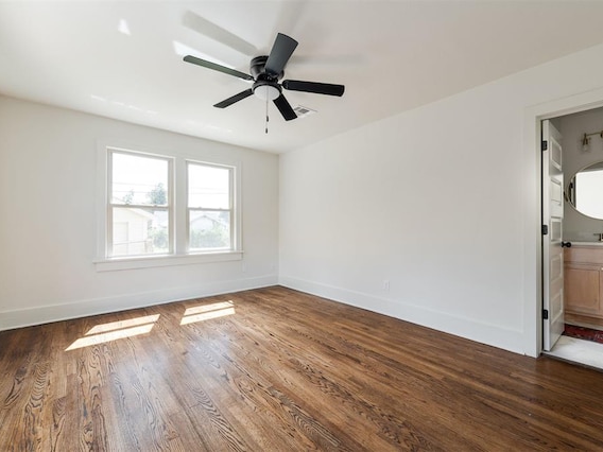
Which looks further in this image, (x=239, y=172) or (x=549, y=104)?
(x=239, y=172)

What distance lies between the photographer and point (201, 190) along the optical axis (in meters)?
4.73

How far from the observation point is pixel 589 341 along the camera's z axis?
2.81 m

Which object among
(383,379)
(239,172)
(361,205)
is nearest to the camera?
(383,379)

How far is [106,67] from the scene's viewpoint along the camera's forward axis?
2.57m

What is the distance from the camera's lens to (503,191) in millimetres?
2712

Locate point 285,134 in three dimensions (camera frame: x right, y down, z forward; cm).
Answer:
(-25, -142, 435)

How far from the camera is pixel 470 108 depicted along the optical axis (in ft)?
9.57

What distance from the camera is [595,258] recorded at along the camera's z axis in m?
3.13

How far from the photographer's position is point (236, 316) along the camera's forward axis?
3648 mm

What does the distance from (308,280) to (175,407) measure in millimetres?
3269

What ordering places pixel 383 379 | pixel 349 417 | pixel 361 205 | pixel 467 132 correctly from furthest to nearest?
pixel 361 205, pixel 467 132, pixel 383 379, pixel 349 417

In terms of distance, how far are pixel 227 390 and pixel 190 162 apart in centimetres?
365

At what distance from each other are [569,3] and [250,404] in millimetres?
3337

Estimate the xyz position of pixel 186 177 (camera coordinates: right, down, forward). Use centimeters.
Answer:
(-184, -77, 452)

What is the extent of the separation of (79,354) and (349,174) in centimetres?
374

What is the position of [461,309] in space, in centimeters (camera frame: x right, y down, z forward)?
(171, 89, 299)

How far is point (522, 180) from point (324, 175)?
269 cm

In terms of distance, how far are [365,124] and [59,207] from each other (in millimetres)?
4097

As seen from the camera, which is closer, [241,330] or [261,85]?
[261,85]

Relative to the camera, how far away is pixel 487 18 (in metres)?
1.93

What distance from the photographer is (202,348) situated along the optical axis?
8.88 ft

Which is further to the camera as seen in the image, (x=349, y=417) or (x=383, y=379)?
(x=383, y=379)
